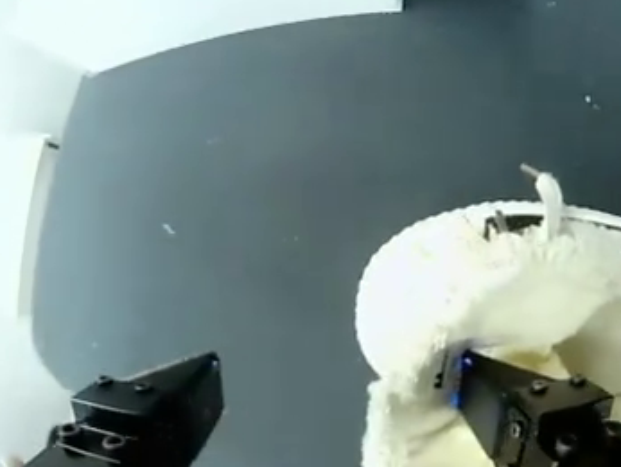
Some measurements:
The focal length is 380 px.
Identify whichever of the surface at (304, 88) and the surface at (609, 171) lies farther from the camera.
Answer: the surface at (304, 88)
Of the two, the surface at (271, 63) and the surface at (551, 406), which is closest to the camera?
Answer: the surface at (551, 406)
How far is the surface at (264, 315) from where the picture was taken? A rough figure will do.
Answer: approximately 23 cm
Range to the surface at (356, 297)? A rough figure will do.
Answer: approximately 21 cm
